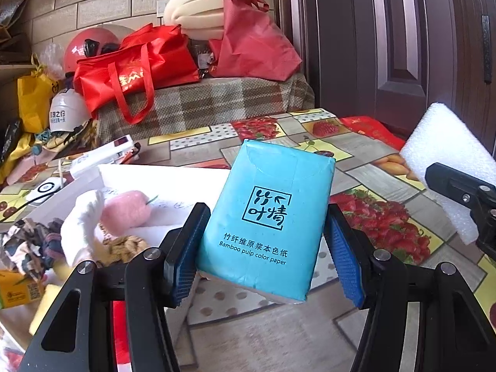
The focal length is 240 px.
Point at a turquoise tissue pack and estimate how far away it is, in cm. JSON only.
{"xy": [261, 241], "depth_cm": 9.0}
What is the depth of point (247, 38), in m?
0.700
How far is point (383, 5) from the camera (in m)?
0.638
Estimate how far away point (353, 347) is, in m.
0.117
